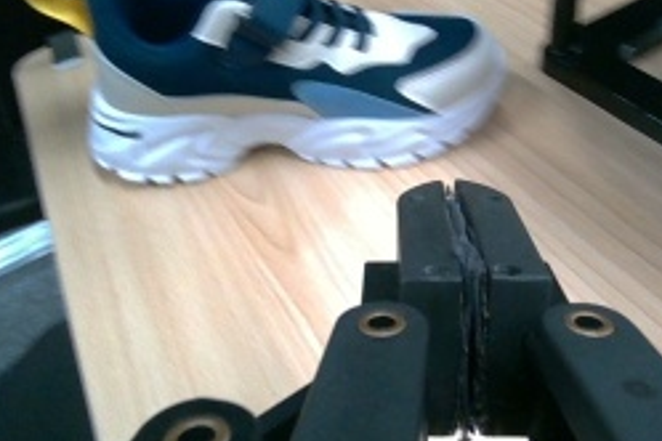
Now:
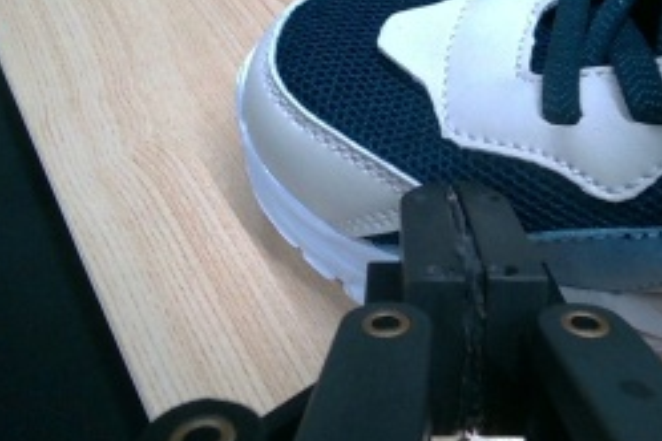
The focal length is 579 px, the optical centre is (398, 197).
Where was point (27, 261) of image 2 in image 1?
out of view
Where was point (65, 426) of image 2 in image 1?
out of view
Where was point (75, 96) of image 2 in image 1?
out of view
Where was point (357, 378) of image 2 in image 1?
on the gripper
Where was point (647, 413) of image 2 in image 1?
on the gripper
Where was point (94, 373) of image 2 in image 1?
out of view
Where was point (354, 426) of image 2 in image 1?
on the gripper
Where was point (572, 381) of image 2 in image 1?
on the gripper
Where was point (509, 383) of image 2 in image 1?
on the gripper
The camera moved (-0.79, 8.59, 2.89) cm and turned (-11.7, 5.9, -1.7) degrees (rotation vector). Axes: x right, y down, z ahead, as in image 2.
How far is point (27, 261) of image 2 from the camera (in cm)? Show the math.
Same point in image 1: out of view, so can't triangulate
Depth ≈ 22.3 cm
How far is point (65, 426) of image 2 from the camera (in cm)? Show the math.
Same point in image 1: out of view, so can't triangulate
Depth ≈ 19.1 cm
